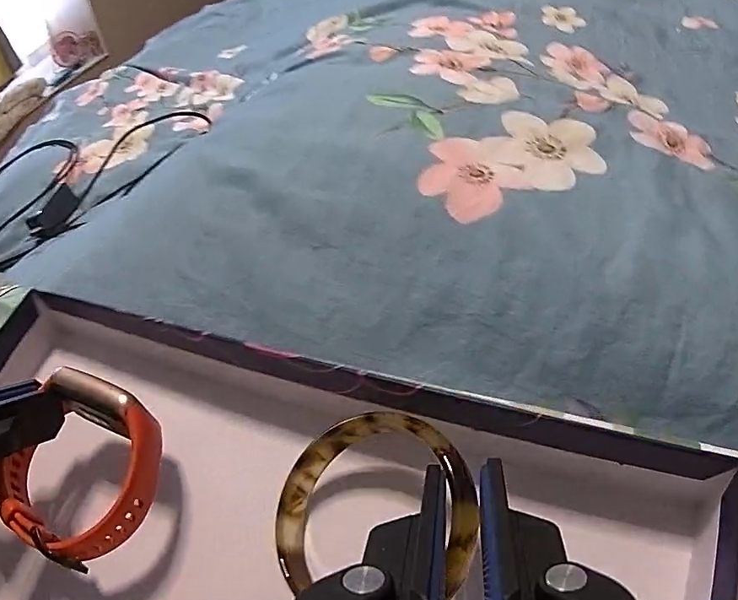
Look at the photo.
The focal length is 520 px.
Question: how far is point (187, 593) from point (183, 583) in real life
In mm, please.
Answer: I get 4 millimeters.

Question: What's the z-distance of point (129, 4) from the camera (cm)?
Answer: Around 195.8 centimeters.

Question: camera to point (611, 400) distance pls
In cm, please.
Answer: It's roughly 26.8 centimeters from the lens.

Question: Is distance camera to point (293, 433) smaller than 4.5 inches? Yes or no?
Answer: no

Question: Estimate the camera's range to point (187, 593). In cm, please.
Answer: Depth: 14.0 centimeters.

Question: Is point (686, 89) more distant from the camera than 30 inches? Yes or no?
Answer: no

